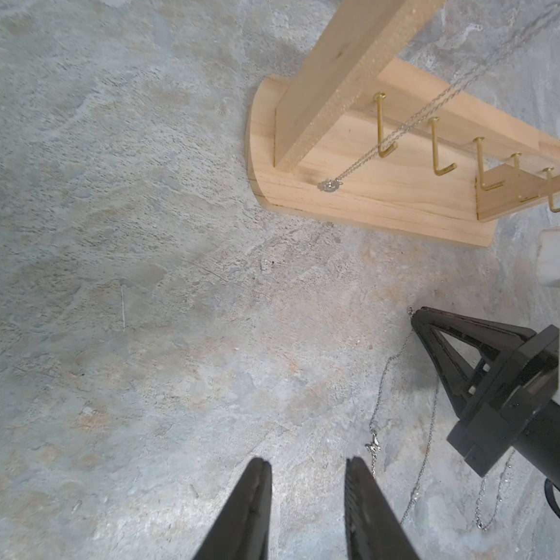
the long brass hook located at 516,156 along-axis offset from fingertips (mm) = 164
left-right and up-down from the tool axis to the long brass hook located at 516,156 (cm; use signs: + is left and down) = -13.8, -6.2
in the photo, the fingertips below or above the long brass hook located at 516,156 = below
